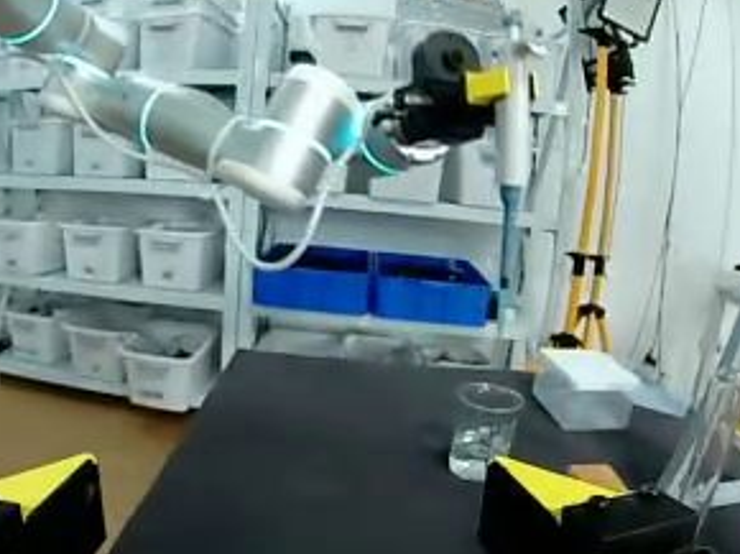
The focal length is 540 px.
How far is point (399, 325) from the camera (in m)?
1.879
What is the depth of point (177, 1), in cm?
182.2
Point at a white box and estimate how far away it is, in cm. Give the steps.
Position in the image: (179, 259)
Endpoints: (179, 225), (179, 289)
Size in pixels = 289 − 225 = 64 px
Real size ≈ 24.7 cm
Depth = focal length × real size ÷ size in pixels = 540 × 24.7 ÷ 64 = 208.4 cm
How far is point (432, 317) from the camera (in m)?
1.846
